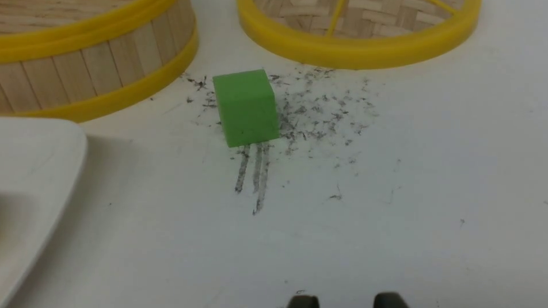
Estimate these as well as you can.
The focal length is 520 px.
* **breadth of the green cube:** 3.4 centimetres
